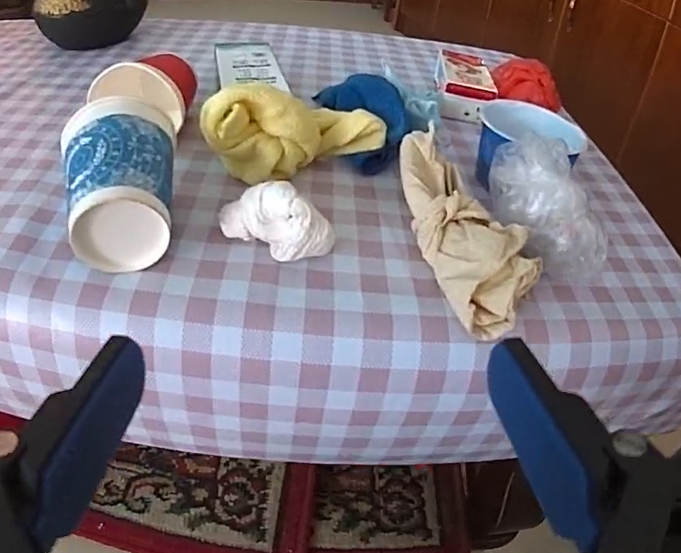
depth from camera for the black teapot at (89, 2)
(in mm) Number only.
426

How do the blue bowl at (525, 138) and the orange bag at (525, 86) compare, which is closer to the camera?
blue bowl

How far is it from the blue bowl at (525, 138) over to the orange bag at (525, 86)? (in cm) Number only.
15.6

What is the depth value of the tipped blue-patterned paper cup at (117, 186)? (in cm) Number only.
21.3

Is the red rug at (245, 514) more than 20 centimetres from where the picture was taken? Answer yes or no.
Yes

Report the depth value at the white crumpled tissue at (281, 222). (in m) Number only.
0.250

